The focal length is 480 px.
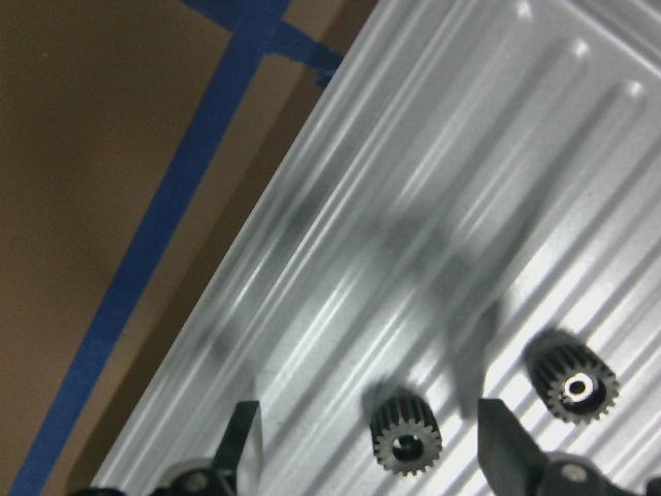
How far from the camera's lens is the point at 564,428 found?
0.505ft

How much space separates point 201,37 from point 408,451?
0.134m

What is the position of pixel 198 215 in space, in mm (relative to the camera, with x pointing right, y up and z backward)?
(-41, 9, -140)

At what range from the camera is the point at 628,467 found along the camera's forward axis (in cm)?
15.7

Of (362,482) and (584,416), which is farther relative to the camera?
(362,482)

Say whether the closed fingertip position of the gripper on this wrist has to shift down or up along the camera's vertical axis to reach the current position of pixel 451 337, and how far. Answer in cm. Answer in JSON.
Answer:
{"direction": "up", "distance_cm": 3.2}

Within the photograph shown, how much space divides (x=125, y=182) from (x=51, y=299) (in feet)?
0.150

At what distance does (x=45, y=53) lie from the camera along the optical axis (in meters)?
0.130

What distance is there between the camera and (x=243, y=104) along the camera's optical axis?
133 millimetres

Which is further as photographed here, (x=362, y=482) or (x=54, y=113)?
(x=362, y=482)

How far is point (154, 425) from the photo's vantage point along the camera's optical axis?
155mm

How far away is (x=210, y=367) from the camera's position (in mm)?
151

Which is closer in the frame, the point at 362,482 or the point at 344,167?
the point at 344,167

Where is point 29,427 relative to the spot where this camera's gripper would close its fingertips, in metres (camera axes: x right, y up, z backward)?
(-0.114, -0.001, 0.000)

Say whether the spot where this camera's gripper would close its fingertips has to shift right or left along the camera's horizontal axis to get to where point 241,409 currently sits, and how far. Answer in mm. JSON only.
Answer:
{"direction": "left", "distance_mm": 40}

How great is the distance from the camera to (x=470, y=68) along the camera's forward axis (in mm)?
128

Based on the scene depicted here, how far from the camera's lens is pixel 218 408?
0.154 m

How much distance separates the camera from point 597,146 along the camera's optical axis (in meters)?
0.132

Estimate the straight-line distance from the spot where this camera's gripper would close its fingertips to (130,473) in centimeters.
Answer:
8.2

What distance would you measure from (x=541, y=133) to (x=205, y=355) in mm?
119

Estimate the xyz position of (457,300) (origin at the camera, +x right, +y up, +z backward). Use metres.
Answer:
(0.036, -0.017, -0.144)

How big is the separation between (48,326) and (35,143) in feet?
0.186

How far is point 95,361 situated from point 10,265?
0.039 metres

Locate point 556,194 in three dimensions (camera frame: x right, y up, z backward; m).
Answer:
(0.062, 0.014, -0.136)

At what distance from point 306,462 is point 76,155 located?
119mm
